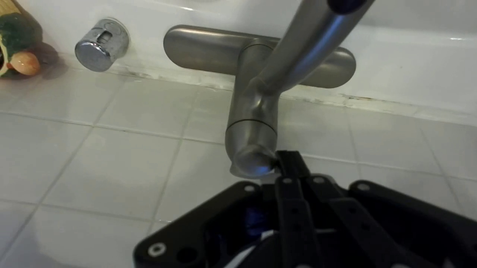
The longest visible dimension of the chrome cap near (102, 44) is 3 inches.
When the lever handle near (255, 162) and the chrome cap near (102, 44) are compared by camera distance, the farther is the chrome cap.
